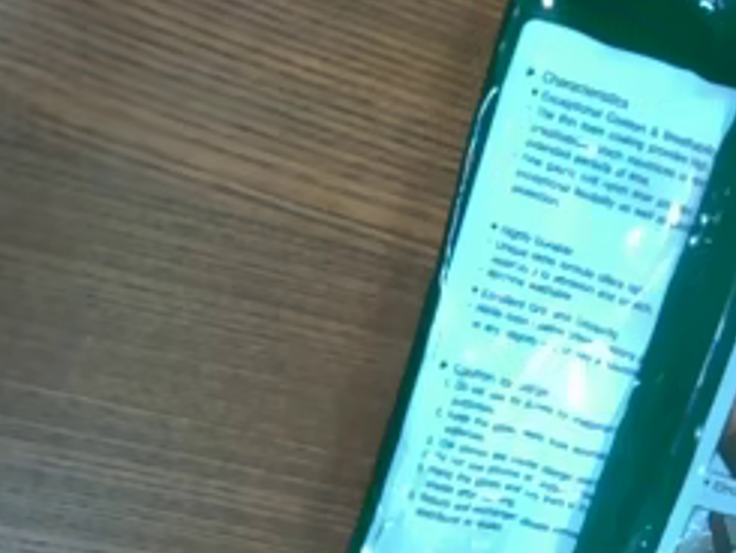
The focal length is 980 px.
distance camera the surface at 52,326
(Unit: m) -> About 0.236 metres from the camera.
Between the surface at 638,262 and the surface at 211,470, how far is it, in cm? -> Around 11.4 centimetres.
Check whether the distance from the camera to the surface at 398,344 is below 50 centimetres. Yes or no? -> yes
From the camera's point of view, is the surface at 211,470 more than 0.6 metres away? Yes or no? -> no
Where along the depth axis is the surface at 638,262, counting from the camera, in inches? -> 8.7 inches or so.
